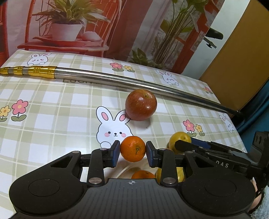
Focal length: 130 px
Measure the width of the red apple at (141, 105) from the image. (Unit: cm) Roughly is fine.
I'd put it at 6 centimeters.
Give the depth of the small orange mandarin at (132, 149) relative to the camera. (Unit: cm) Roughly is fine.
Looks like 13 centimeters.
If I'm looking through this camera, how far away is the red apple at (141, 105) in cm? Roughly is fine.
22 centimeters, roughly.
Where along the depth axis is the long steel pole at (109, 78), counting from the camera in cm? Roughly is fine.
The camera is 28 centimeters from the long steel pole at (109, 78).
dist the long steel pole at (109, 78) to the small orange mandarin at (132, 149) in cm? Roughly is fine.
Around 19 centimeters, point to point.
